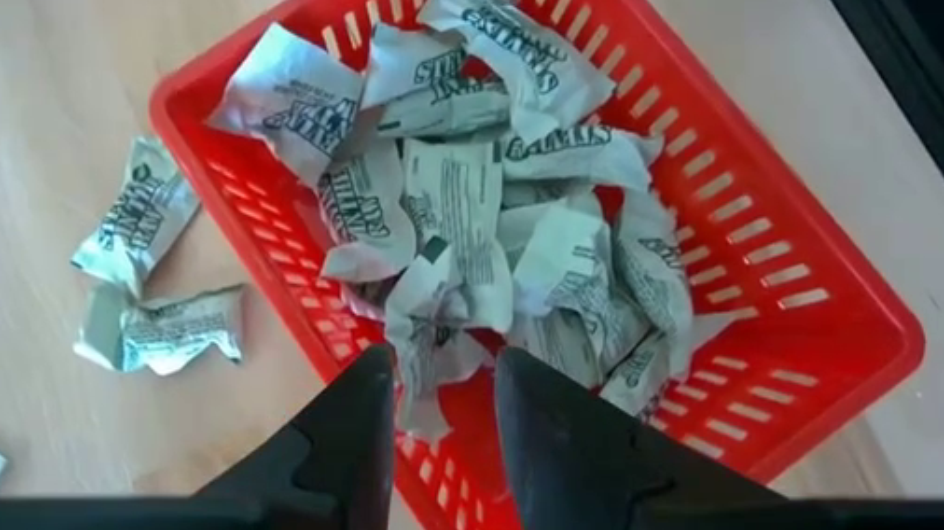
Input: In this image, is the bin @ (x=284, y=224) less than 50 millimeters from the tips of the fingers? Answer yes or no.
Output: No.
